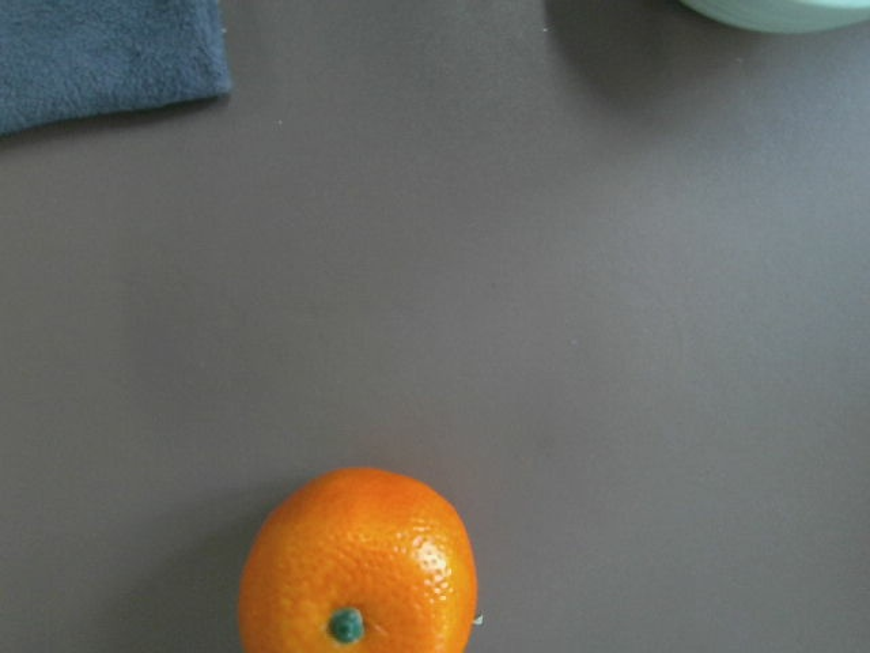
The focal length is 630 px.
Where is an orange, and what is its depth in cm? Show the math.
Pixel: (360, 563)
Edge pixels: (248, 560), (473, 560)
Size in pixels = 473 - 248 = 225 px
Real size ≈ 6.7 cm
Depth = focal length × real size / size in pixels = 630 × 6.7 / 225 = 18.8 cm
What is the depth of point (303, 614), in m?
0.17
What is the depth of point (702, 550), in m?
0.23
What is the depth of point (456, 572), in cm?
18.2
